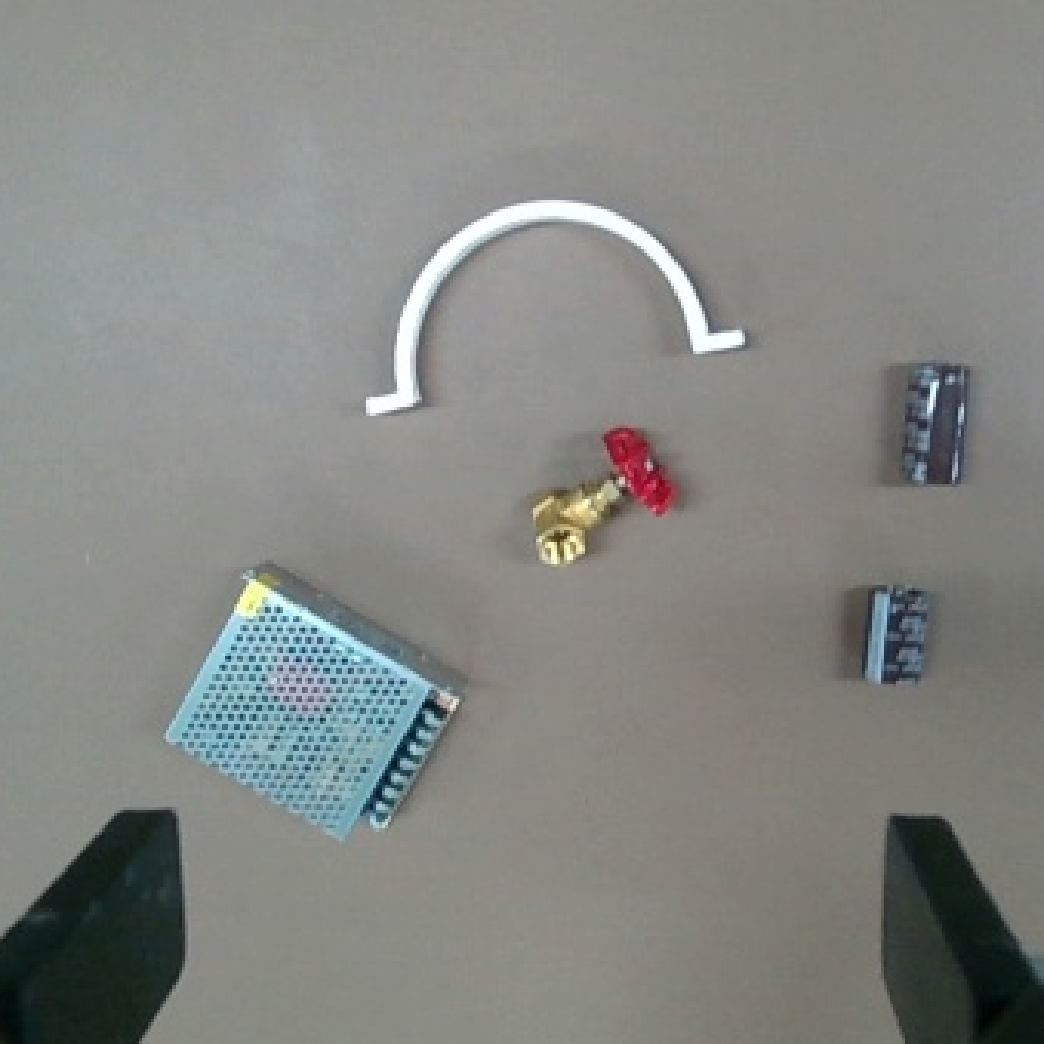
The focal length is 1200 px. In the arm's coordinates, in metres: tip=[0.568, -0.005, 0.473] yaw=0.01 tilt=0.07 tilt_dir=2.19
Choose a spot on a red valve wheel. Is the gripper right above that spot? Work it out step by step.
Red valve wheel: at (635, 463)
Going straight down, the gripper lands at: (626, 519)
Offset right in the picture ≈ 0.006 m
Offset up in the picture ≈ 0.032 m
Picture right, in the arm's axes = (cos(yaw), sin(yaw)) = (cos(0.01), sin(0.01)) = (1.000, 0.010)
Picture up, in the arm's axes = (-sin(yaw), cos(yaw)) = (-0.010, 1.000)
Move = offset right × picture right + offset up × picture up = 0.006 × (1.000, 0.010) + 0.032 × (-0.010, 1.000) = (0.006, 0.032) m
New position = tip + move = (0.568, -0.005) + (0.006, 0.032) = (0.574, 0.027) m
Length of the move = √(0.006² + 0.032²) = 0.033 m
Lined up (within 0.02 m)? 0.033 ≥ 0.02, so no
